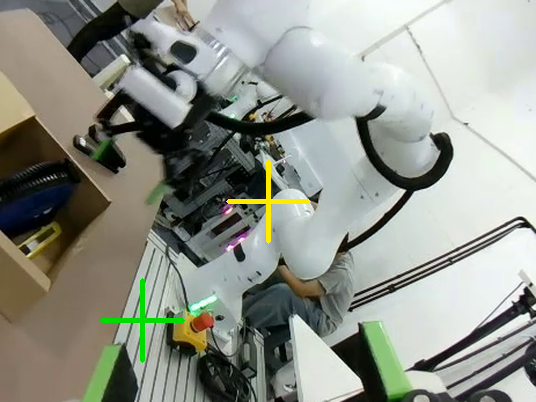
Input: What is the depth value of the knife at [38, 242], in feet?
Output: 1.8 feet.
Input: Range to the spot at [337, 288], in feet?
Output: 8.0 feet.
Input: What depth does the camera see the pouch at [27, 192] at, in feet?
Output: 1.4 feet.
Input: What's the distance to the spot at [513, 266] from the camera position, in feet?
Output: 8.3 feet.
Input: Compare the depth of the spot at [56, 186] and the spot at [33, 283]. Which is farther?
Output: The spot at [56, 186].
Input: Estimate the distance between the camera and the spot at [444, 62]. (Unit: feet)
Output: 13.6 feet.
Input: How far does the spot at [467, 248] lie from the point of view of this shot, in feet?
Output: 9.3 feet.
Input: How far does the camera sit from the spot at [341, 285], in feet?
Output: 8.1 feet.
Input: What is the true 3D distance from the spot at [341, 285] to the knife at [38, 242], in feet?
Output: 7.0 feet.
